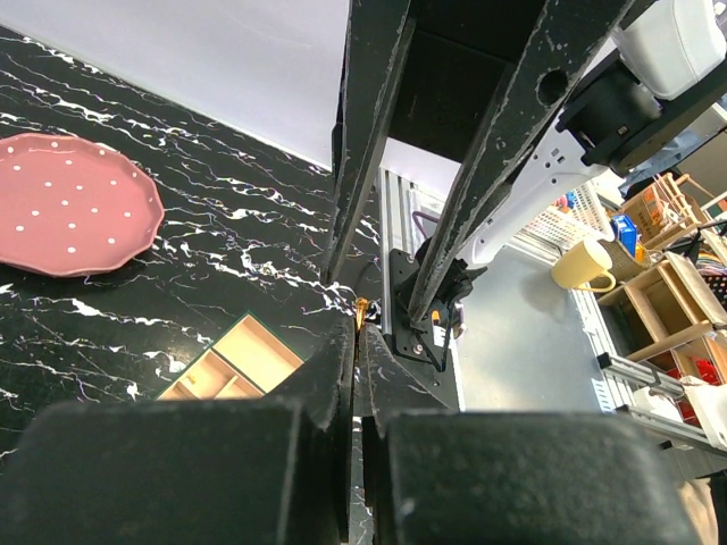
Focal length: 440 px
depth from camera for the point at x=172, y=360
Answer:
46.5 cm
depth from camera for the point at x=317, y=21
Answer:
66.0 cm
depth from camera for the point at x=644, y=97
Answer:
41.0 cm
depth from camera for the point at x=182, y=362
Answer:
46.9 cm
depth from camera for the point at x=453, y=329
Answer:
71.8 cm
